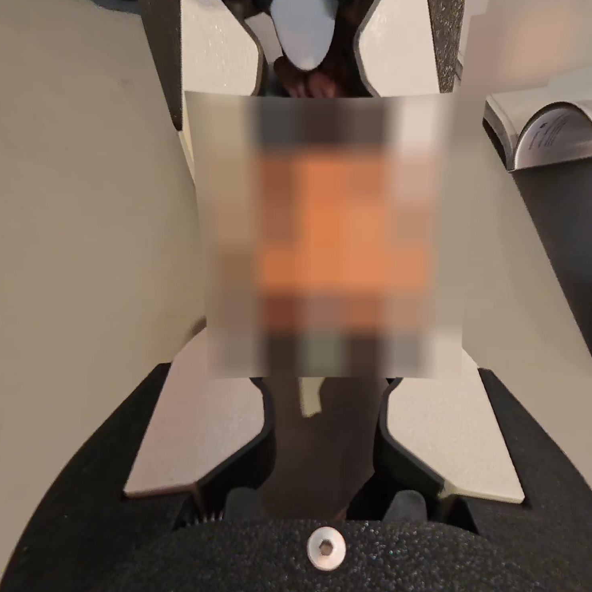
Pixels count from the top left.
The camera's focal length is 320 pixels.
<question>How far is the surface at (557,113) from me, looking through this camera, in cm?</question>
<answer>Close to 17.4 centimetres.</answer>
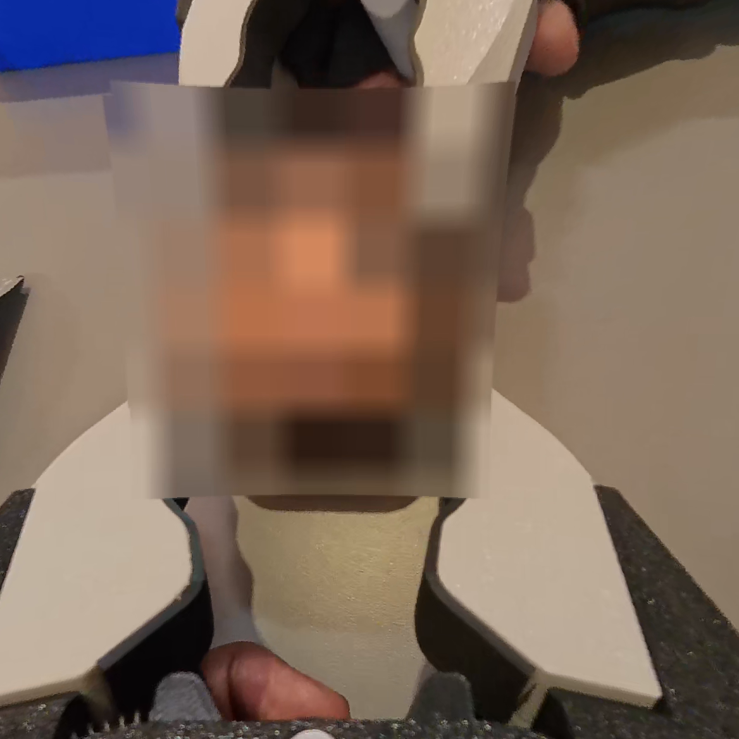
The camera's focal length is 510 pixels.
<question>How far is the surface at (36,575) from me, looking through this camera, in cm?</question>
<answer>Close to 6.6 centimetres.</answer>
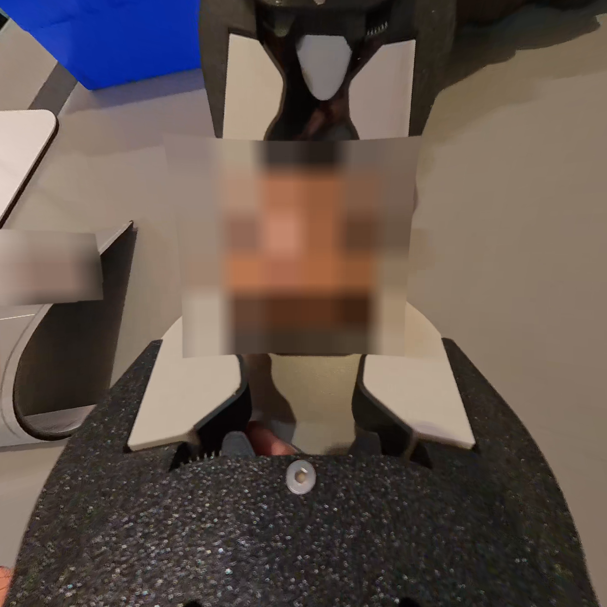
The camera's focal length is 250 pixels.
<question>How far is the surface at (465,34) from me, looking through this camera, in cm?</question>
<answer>Close to 19.8 centimetres.</answer>
